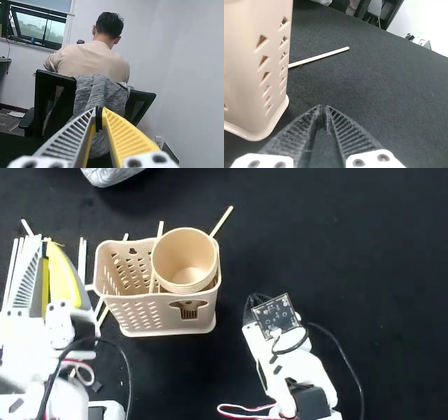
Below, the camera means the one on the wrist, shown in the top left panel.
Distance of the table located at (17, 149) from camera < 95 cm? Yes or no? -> yes
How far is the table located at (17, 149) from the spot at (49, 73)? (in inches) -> 9.4 in
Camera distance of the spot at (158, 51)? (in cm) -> 172.8 cm, roughly.
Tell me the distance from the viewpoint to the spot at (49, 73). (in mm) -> The spot at (49, 73) sits about 510 mm away.
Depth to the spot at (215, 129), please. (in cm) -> Roughly 95.0 cm from the viewpoint.
